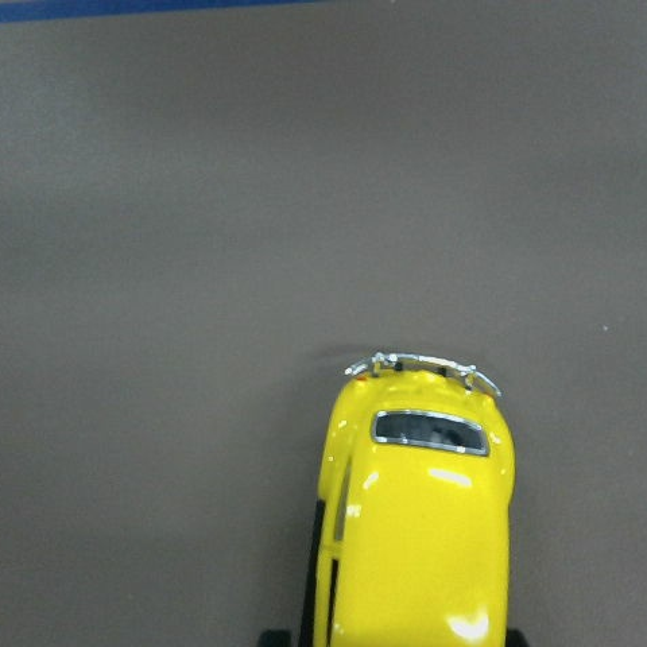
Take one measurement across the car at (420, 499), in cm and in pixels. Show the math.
True size ≈ 4.9 cm
Edge pixels: (318, 499), (510, 499)
Size in the image = 510 − 318 = 192 px
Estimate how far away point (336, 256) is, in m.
0.213
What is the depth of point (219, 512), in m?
0.187
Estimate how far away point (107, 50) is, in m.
0.257
